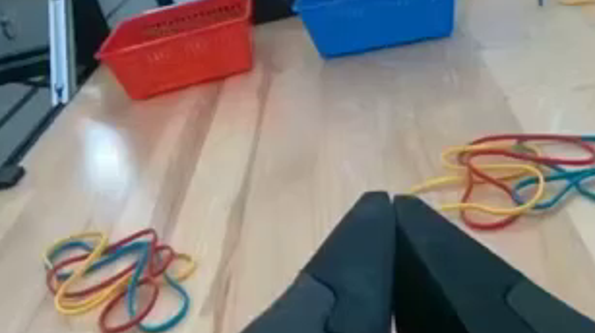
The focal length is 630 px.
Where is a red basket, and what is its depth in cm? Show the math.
Location: (175, 47)
Endpoints: (108, 65), (248, 27)
Apparent span = sqrt((248 - 108)**2 + (65 - 27)**2) = 145 px
Physical span ~ 13.8 cm
Depth = focal length * physical span / apparent span = 630 * 13.8 / 145 = 60.0 cm
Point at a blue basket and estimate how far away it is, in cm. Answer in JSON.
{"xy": [375, 6], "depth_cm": 56.2}
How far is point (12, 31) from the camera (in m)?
4.168
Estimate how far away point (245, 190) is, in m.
0.430
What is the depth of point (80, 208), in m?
0.462
